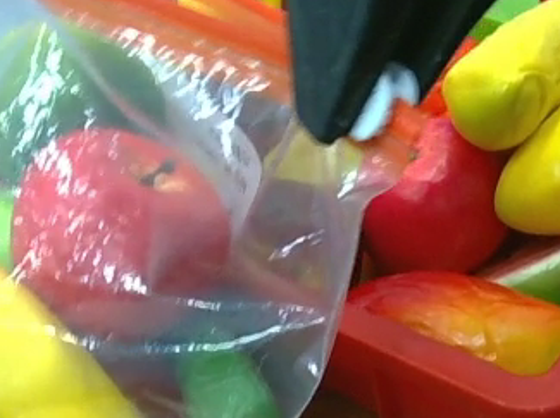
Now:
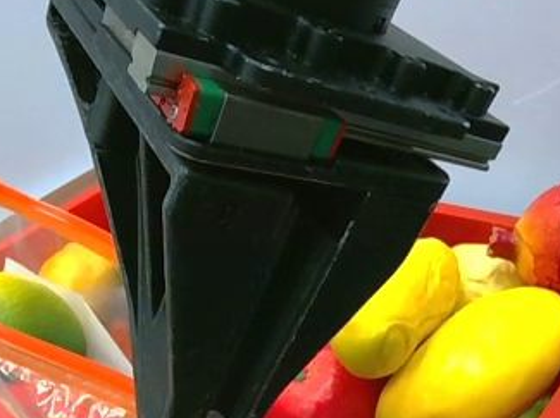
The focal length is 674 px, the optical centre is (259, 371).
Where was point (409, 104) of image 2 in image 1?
out of view
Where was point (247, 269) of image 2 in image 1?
out of view
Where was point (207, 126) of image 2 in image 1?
moved
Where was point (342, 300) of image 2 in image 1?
moved
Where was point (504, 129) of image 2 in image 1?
out of view
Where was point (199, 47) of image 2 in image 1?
moved
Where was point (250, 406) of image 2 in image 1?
[432, 30]
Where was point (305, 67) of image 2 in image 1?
moved
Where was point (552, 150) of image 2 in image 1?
out of view
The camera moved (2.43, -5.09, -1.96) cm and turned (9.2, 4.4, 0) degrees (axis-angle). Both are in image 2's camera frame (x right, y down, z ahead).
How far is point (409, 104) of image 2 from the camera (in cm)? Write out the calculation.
Match in image 1: out of view, so can't triangulate
Depth: about 11.9 cm
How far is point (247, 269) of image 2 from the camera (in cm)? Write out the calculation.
Match in image 1: out of view, so can't triangulate
Depth: about 12.7 cm
